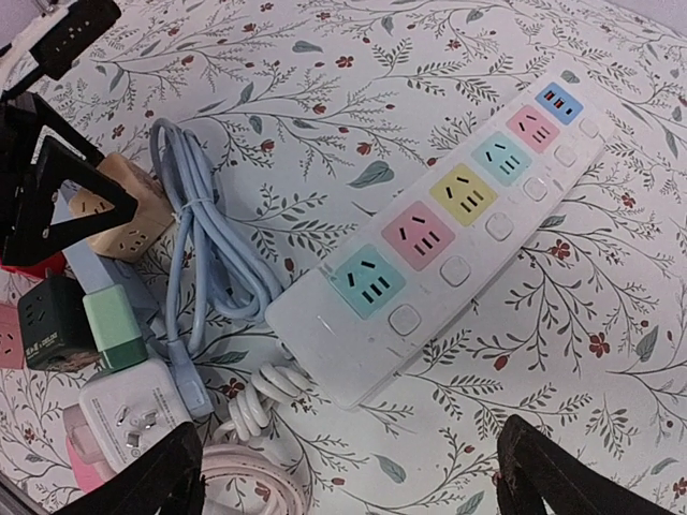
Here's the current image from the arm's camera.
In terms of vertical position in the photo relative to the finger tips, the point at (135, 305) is further up.
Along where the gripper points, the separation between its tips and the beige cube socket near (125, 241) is 6in.
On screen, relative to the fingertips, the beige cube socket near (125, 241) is higher.
